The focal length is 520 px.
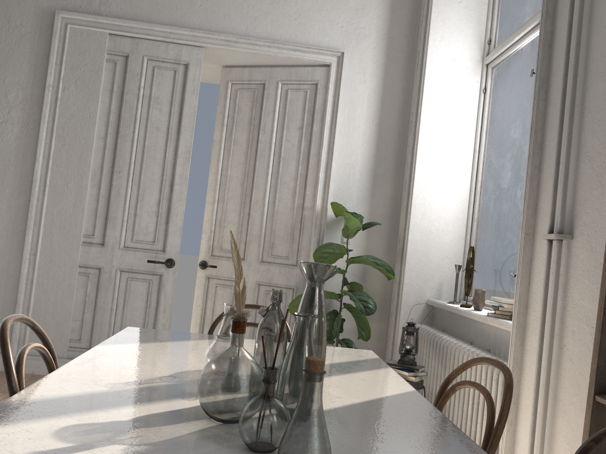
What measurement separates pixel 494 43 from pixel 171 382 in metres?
3.76

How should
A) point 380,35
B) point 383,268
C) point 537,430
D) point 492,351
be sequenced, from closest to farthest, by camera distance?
point 537,430, point 492,351, point 383,268, point 380,35

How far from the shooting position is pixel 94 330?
13.9 feet

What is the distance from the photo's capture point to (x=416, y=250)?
411 cm

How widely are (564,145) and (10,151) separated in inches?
159

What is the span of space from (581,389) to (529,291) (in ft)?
1.64

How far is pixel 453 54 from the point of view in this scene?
165 inches

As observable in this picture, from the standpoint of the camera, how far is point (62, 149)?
426 centimetres

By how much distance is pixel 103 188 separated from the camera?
170 inches

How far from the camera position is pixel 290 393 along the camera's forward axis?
49.6 inches

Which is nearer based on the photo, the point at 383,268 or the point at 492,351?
the point at 492,351

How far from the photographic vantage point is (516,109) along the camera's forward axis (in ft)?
11.9

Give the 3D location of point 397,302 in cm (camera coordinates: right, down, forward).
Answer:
(75, 57, 416)

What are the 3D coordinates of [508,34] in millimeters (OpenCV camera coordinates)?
(1527, -1464, 3897)

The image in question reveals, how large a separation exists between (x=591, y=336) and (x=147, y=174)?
3.53 m

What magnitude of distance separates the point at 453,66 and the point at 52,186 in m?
3.36

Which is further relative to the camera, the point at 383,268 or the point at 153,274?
the point at 153,274

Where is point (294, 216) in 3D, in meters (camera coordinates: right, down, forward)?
(-0.07, -0.13, 4.49)

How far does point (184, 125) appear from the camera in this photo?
4371 mm

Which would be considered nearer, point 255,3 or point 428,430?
point 428,430

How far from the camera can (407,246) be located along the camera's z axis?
4106mm

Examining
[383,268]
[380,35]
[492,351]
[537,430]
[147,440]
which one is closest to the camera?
[147,440]

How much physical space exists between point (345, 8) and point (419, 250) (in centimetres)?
217
